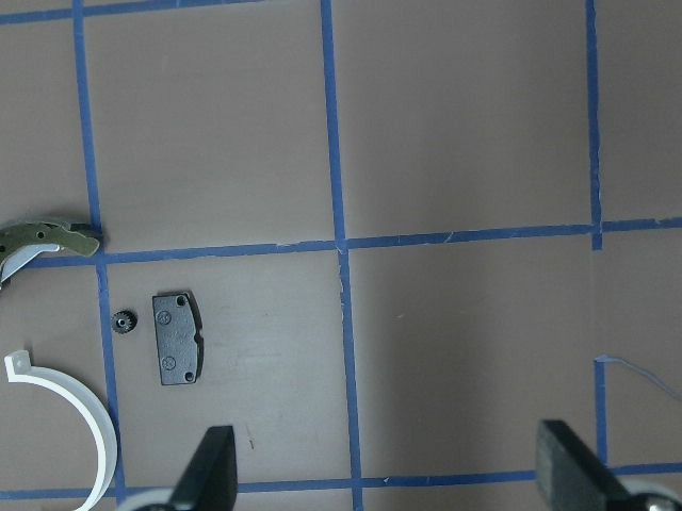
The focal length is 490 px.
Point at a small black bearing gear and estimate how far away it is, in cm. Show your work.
Location: (124, 319)
Endpoints: (112, 327), (134, 316)
Apparent size = √((134 - 112)² + (327 - 316)²) = 25 px
Real size ≈ 2.3 cm
Depth = focal length · real size / apparent size = 490 · 2.3 / 25 = 45.1 cm
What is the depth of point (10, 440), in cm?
50.3
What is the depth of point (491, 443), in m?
0.484
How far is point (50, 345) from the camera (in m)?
0.495
